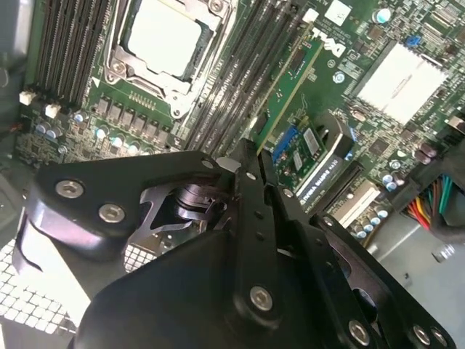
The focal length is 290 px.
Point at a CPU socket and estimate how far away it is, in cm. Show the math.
Position in the image: (165, 43)
Edges: (113, 16), (213, 63)
Size in pixels = √((213 − 113)² + (63 − 16)²) = 110 px
Actual size ≈ 7.5 cm
Distance = focal length × actual size / size in pixels = 290 × 7.5 / 110 = 19.8 cm
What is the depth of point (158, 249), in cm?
26.2
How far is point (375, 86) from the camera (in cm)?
19.6
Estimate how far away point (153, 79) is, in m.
0.212
